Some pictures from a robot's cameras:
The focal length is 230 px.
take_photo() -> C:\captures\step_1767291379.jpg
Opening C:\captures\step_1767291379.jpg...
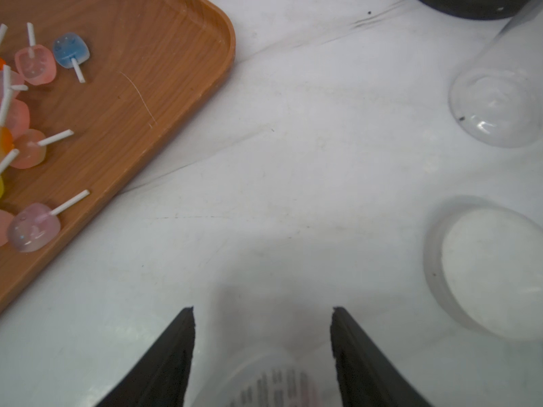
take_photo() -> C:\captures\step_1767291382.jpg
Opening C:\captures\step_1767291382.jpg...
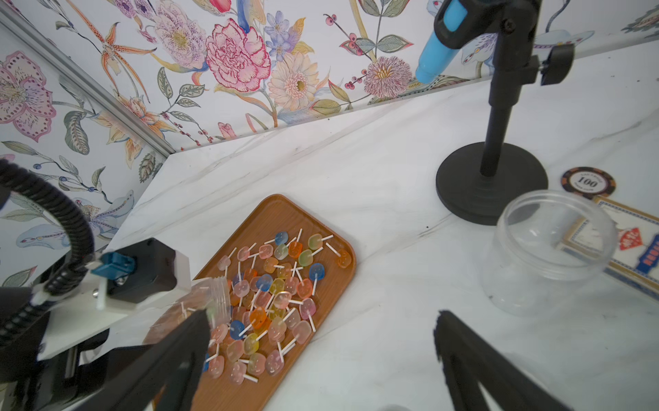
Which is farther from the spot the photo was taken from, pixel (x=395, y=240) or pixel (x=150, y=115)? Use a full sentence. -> Checking pixel (x=395, y=240) against pixel (x=150, y=115), the farther from the camera turns out to be pixel (x=150, y=115).
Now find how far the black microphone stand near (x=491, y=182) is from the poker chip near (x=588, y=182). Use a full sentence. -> The real-world distance between the poker chip near (x=588, y=182) and the black microphone stand near (x=491, y=182) is approximately 0.088 m.
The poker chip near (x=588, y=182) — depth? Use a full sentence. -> From the viewpoint of this photo, the poker chip near (x=588, y=182) is 0.245 m away.
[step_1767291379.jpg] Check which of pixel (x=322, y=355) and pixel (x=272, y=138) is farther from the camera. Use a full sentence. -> Looking at pixel (x=322, y=355) and pixel (x=272, y=138), the one further back is pixel (x=272, y=138).
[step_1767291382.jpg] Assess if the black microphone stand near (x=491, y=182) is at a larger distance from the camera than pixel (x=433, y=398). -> yes
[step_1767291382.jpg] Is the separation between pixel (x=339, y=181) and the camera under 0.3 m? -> no
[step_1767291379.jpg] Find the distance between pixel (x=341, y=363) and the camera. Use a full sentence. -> The depth of pixel (x=341, y=363) is 0.090 m.
